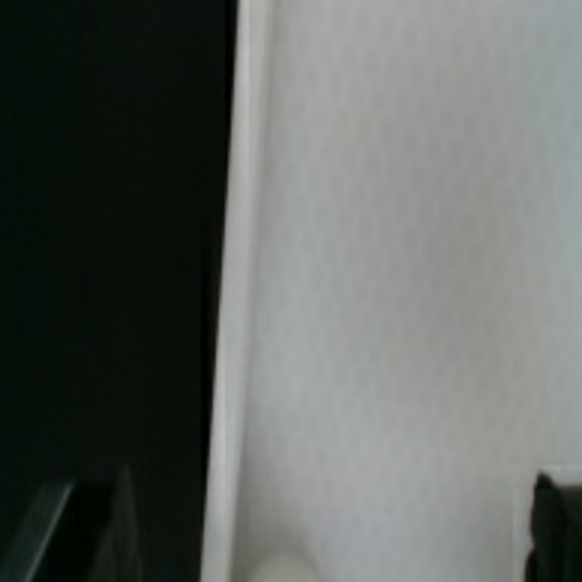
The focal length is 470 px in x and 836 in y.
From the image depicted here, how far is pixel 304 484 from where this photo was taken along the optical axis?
0.157 m

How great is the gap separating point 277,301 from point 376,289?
0.031m

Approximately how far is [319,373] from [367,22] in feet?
0.203

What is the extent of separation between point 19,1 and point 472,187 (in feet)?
0.450

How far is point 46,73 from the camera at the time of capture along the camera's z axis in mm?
143

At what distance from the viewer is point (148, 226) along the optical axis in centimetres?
14.8

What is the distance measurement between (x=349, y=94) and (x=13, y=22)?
3.93 inches

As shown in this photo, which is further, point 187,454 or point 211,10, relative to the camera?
point 187,454

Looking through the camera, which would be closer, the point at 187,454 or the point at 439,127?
the point at 439,127

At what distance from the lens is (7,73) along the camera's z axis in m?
0.143

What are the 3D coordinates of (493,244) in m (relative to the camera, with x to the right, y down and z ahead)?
(0.061, -0.008, 0.143)

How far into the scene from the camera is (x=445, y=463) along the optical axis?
0.504 ft

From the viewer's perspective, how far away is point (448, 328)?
0.482ft

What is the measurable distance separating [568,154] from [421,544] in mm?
82

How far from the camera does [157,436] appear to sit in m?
0.159

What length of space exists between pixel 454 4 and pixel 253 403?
0.091 metres

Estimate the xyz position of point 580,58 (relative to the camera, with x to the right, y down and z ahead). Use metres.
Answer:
(0.083, -0.038, 0.133)

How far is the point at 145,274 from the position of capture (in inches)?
5.92

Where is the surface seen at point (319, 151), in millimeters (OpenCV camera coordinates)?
(9, -24, 141)

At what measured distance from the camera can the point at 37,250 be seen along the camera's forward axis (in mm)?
151

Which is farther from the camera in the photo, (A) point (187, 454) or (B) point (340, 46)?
(A) point (187, 454)
